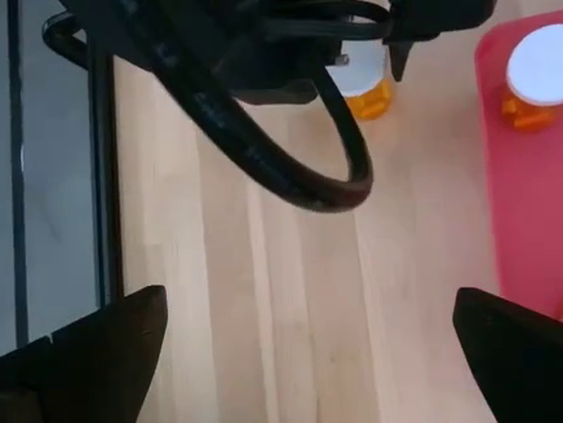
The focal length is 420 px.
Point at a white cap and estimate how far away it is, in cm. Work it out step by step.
Pixel: (557, 58)
Endpoints: (554, 25), (554, 105)
Size in pixels = 105 - 25 = 80 px
Actual size ≈ 4.7 cm
Distance = focal length × actual size / size in pixels = 420 × 4.7 / 80 = 24.7 cm
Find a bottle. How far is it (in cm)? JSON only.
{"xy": [359, 71], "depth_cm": 28.5}
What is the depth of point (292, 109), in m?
0.373
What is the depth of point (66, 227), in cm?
164.2
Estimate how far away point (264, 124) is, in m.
0.384
